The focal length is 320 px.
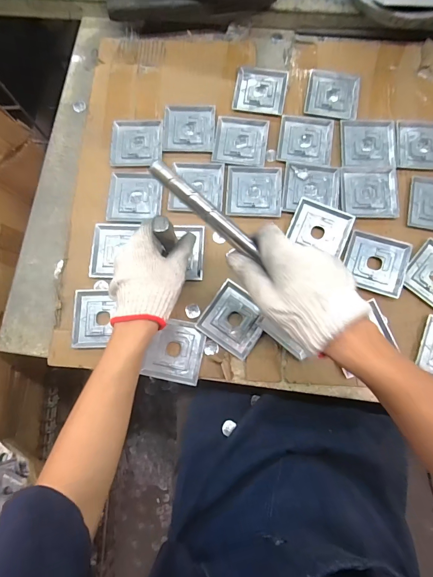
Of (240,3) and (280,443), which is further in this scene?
(240,3)

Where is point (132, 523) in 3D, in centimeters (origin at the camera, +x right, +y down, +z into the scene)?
(-27.6, 76.8, 104.9)

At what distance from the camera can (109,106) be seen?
0.586m

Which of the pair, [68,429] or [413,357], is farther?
[413,357]

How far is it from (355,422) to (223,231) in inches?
14.48

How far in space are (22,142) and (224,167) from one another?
1.471 ft

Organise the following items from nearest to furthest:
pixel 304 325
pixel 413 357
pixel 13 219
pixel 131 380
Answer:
pixel 304 325 < pixel 131 380 < pixel 413 357 < pixel 13 219

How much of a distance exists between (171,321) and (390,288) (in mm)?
335

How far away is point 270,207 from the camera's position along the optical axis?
1.729 ft

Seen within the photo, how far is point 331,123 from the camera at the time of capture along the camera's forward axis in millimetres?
562

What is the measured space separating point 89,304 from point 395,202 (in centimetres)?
52.1

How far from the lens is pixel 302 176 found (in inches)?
21.18

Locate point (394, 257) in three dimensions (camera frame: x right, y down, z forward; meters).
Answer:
(0.274, -0.047, 0.493)

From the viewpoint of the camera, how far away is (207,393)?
20.53 inches

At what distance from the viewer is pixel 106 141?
0.575m

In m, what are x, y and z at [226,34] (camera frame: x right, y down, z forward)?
(0.019, -0.486, 0.614)

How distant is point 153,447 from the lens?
3.649ft

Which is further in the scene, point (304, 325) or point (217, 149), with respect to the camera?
point (217, 149)

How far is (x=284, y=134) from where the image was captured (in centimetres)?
56.1

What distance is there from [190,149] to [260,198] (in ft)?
0.501

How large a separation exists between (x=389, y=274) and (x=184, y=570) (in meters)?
0.456

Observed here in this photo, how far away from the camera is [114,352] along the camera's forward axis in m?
0.381

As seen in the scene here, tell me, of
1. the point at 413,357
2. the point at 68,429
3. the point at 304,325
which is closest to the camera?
the point at 304,325
